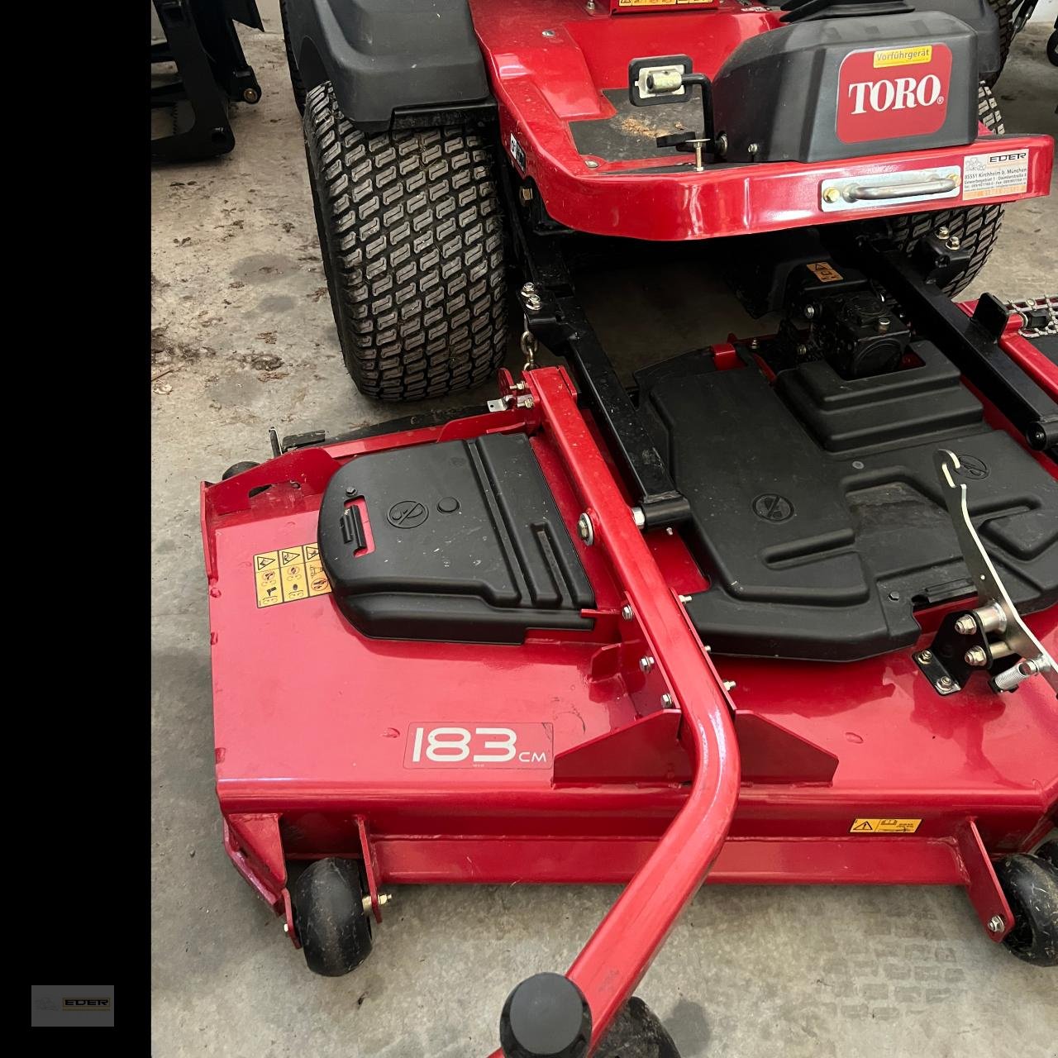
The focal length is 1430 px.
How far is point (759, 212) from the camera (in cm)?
220.6
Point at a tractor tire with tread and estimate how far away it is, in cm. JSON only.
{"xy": [408, 251], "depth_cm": 285.1}
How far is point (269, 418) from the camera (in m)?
3.338
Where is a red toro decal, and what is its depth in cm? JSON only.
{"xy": [478, 746], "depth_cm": 225.1}
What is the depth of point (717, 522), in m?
2.441
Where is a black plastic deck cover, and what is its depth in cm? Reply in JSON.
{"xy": [450, 544], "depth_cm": 241.7}
